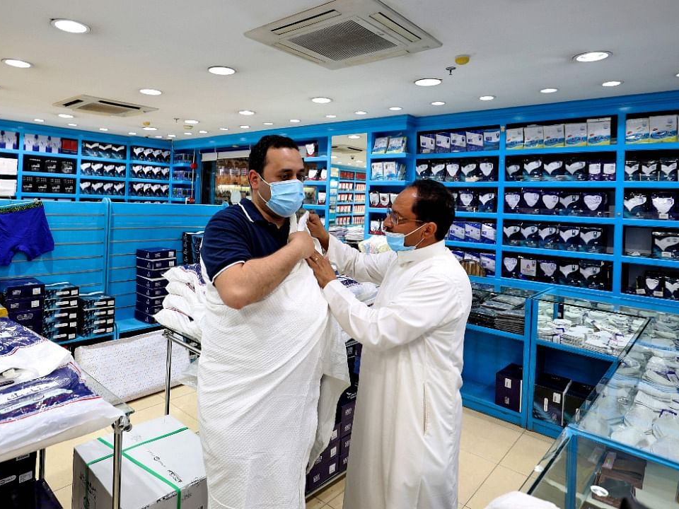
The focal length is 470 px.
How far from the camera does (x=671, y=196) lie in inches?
184

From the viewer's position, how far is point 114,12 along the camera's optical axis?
2.62 metres

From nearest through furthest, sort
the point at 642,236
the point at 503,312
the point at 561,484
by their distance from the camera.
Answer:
the point at 561,484 < the point at 503,312 < the point at 642,236

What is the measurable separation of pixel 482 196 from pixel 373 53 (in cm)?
304

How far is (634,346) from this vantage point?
255 cm

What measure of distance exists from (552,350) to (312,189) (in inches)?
153

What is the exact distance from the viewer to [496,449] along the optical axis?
3.53 m

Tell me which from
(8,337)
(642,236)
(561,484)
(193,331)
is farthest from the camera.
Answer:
(642,236)

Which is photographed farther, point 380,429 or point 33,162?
point 33,162

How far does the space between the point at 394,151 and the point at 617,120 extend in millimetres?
2324

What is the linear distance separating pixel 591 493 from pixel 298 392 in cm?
89

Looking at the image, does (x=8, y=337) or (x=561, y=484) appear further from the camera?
(x=8, y=337)

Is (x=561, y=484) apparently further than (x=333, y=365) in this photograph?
No

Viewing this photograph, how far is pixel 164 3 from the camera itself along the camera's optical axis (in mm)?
2514

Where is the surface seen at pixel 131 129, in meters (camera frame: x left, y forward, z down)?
(3.57, 7.77, -2.14)

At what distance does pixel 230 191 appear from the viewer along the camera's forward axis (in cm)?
870

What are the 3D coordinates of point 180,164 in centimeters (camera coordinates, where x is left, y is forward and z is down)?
(329, 939, -185)

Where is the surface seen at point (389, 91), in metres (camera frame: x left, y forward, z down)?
(-0.47, 4.58, -1.57)

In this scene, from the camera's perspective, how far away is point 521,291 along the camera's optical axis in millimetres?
4394

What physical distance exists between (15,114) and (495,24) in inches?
263

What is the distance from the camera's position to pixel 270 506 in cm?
152

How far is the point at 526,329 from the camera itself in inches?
156

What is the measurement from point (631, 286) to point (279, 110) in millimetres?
4236
